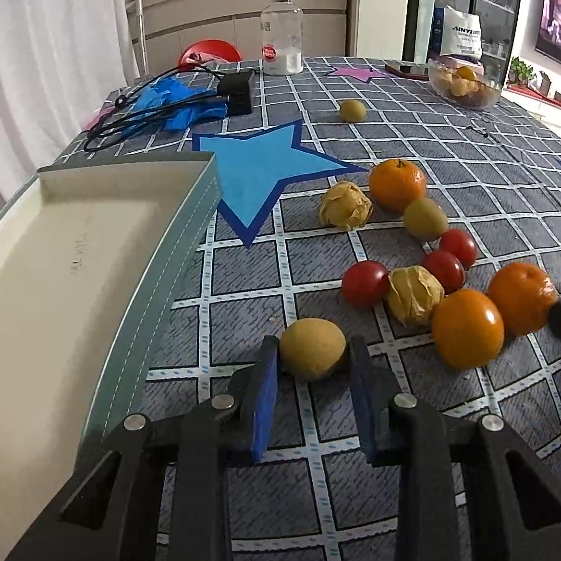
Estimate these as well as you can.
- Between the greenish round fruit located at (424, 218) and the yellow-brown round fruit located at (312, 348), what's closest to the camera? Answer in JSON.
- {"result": "yellow-brown round fruit"}
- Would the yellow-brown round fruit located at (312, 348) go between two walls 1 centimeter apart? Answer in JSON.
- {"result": false}
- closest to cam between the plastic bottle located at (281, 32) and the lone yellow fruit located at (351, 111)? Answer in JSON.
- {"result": "lone yellow fruit"}
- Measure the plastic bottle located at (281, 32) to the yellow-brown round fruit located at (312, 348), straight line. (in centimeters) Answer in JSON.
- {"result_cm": 46.6}
